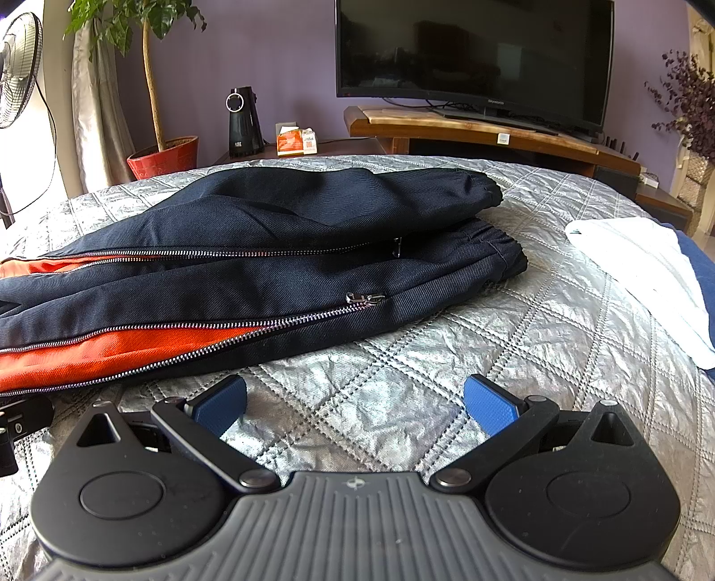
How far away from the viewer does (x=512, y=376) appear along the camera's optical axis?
153mm

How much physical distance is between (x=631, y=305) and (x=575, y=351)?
0.09 m

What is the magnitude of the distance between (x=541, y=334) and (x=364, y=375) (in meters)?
0.11

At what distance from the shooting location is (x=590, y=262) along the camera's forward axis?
0.24 m

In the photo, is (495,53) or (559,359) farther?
(495,53)

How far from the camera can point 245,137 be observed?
976 mm

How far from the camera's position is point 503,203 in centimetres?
33.3

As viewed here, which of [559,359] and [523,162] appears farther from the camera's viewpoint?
[523,162]

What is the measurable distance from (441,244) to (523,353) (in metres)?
0.10

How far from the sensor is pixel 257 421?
0.13 meters

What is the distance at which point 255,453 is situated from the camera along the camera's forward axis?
121 millimetres

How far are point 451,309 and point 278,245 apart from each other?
10.9 cm

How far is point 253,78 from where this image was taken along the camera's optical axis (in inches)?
40.68

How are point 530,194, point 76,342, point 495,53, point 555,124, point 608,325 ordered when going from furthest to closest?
point 555,124, point 495,53, point 530,194, point 608,325, point 76,342

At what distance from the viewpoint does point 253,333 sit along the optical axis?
0.524 feet

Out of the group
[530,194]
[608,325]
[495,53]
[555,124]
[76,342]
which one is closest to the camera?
[76,342]

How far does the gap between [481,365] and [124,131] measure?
4.367 feet

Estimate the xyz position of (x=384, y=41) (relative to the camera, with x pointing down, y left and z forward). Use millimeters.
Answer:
(-797, -83, 778)

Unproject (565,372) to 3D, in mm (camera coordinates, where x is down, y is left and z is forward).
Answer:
(36, -112, 152)

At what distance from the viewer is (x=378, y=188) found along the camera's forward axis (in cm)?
24.9

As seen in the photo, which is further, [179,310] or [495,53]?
[495,53]

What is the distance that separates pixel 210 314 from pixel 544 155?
1.14 meters

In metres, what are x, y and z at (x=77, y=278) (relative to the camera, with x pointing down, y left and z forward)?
(-0.019, 0.195, 0.173)
